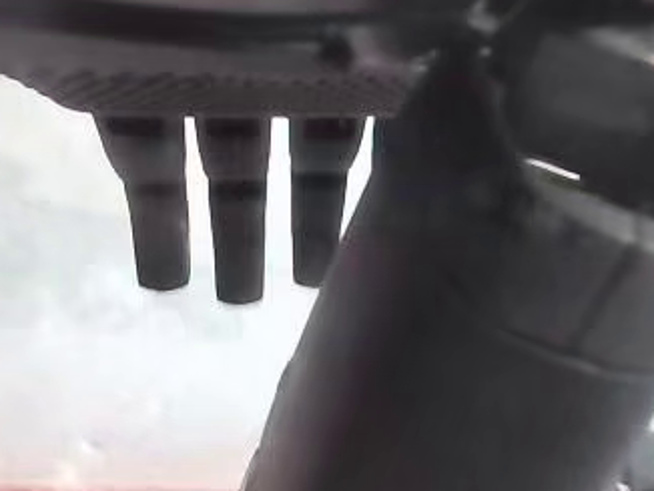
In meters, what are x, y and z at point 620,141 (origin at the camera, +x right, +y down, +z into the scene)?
(0.024, -0.009, 0.051)

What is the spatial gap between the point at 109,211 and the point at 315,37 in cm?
20.1

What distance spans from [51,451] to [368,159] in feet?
0.524

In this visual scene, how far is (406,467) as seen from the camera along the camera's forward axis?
6.1cm

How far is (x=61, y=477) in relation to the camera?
0.217 metres

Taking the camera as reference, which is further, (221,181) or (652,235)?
(221,181)

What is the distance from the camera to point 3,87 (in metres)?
0.241

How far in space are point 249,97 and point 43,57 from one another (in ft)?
0.073

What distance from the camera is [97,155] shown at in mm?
239

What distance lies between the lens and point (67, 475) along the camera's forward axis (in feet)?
0.712

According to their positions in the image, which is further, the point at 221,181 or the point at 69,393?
the point at 69,393

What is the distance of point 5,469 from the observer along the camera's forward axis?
0.706 ft

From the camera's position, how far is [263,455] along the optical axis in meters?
0.085

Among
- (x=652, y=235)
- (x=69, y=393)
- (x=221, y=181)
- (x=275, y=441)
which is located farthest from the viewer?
(x=69, y=393)

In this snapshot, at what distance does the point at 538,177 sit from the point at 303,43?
24mm

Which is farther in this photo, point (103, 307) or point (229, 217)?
point (103, 307)

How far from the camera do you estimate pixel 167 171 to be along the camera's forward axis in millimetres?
139

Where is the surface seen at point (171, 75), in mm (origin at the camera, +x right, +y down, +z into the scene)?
(-16, -18, 64)

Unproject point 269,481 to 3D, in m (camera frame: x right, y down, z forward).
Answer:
(-0.007, 0.031, 0.078)

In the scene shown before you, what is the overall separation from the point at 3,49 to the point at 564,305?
5.9 cm

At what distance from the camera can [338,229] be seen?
0.119 meters

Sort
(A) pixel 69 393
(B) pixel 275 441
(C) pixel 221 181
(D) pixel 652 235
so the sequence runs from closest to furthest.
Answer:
(D) pixel 652 235, (B) pixel 275 441, (C) pixel 221 181, (A) pixel 69 393
